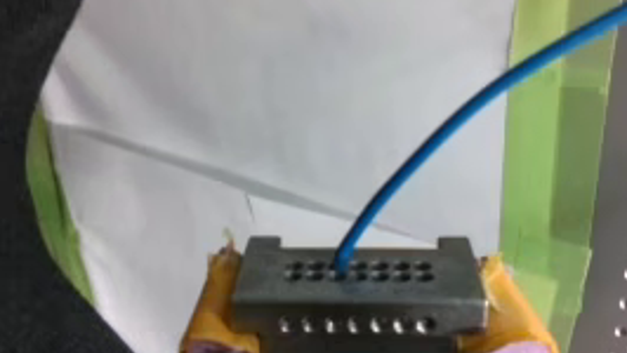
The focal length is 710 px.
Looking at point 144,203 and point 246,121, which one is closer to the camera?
point 246,121

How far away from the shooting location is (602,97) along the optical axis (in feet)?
1.151

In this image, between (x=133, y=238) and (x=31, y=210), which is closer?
(x=133, y=238)

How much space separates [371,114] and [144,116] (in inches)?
7.44

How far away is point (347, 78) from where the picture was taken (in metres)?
0.422

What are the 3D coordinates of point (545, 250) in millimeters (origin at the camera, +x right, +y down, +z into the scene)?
(134, 43, 403)

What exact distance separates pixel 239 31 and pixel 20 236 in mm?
306

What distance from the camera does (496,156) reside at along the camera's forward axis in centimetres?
39.3

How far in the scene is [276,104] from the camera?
46.0 centimetres

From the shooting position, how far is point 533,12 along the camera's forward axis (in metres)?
0.350

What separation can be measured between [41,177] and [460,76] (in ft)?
1.287

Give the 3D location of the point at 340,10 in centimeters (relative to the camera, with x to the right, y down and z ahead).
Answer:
(1.6, -9.5, 40.5)

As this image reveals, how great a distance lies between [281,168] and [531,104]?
7.09 inches

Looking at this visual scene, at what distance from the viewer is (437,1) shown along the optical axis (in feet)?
1.224

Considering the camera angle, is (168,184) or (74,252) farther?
(74,252)

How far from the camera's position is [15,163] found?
60.5cm

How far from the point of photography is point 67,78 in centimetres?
54.7

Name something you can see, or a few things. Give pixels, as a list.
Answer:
- connector (359, 288)
- blue cable (507, 76)
